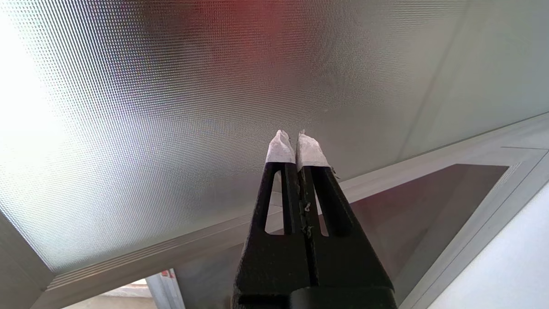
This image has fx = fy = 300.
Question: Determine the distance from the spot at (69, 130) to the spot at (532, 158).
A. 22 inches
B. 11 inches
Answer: A

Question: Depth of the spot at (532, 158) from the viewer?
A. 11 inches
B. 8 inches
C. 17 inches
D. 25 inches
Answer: C

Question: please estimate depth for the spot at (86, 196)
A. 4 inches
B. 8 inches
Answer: A

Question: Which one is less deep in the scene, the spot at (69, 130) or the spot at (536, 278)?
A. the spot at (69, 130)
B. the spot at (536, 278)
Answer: A

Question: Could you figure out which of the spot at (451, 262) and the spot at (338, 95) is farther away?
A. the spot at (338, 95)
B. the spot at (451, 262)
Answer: B

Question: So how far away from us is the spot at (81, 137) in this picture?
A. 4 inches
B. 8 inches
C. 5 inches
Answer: A

